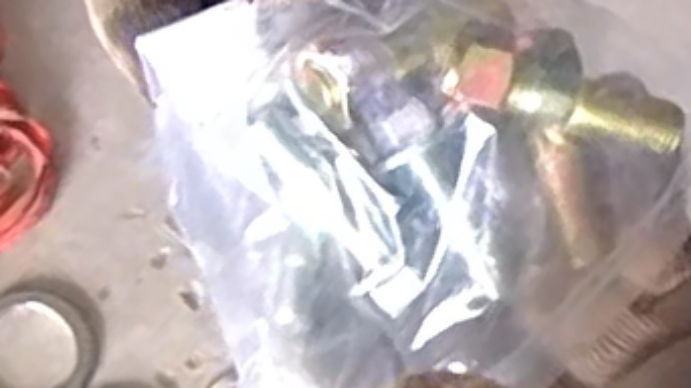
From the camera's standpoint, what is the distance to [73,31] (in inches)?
21.21

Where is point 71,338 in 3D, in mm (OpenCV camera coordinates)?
(-115, 60, 488)

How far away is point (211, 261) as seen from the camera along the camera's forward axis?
216 mm

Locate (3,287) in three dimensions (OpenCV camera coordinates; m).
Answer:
(-0.147, 0.040, 0.498)

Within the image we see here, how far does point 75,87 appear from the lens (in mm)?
528

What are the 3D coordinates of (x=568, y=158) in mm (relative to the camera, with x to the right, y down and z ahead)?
(45, -7, 235)

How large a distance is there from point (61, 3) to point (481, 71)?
14.46 inches

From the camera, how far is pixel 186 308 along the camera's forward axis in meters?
0.496

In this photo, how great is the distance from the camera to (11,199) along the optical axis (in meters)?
0.496

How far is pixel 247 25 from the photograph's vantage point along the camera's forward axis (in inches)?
9.18

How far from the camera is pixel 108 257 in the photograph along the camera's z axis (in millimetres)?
503

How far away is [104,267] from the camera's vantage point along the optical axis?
502mm

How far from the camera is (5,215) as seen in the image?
49.5 cm
